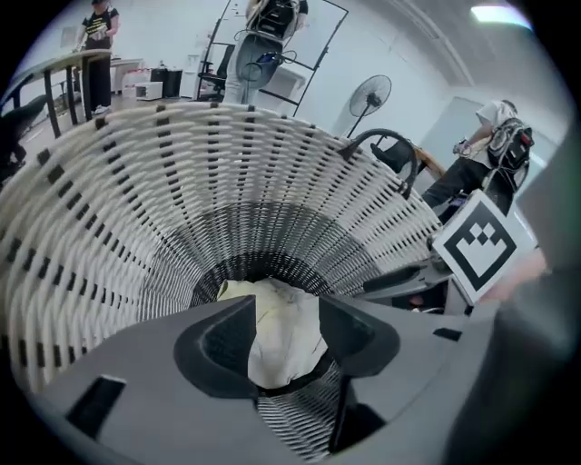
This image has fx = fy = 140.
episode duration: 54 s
How far back from the lens is the garment located at [286, 350]?
25.7cm
Pixel [252, 169] is how far from the garment located at [286, 350]?
36.6cm
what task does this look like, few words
Handling cloth in a woven basket
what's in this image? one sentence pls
A gripper reaches into a black and white woven basket with pale cloth in it, in a room with several people and a standing fan.
What is the depth value of pixel [290, 342]?
27.4cm
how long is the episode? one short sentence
The episode lasts 54 s.
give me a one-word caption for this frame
Basket
